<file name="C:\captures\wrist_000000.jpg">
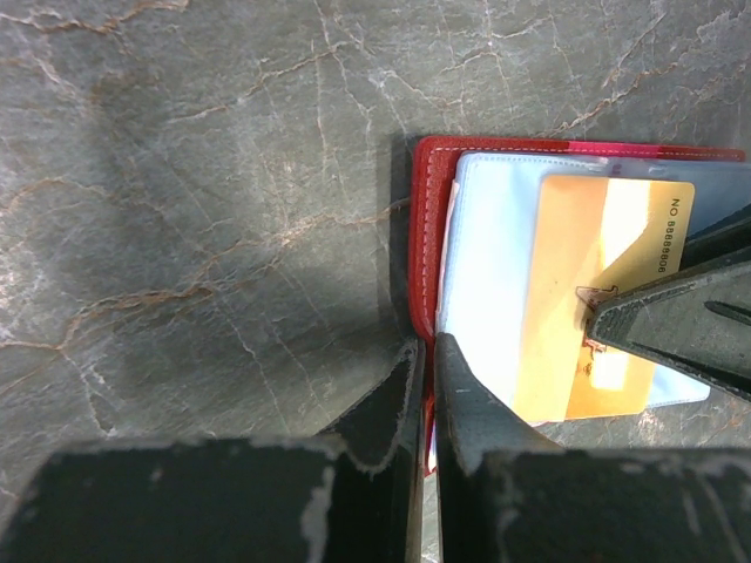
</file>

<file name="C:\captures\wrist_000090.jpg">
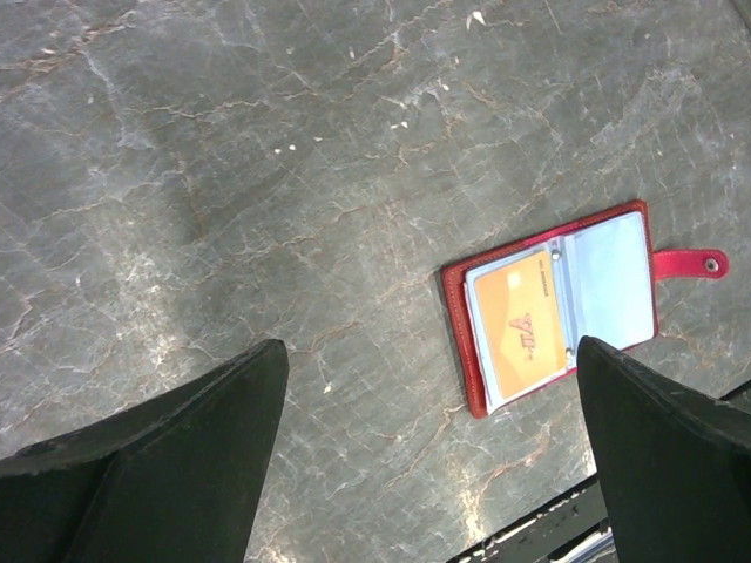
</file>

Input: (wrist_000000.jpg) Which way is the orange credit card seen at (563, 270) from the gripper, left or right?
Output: right
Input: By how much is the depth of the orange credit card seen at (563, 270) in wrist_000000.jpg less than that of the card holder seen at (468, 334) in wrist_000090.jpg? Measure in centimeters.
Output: 14.5 cm
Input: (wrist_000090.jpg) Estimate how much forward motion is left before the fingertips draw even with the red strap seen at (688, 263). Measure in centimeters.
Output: 15.8 cm
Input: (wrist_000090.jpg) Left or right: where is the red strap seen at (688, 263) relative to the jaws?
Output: right
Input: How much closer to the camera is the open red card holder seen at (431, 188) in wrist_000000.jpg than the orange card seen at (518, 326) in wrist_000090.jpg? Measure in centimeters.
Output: 18.3 cm
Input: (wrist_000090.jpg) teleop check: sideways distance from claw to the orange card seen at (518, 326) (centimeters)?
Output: right 5.4 cm
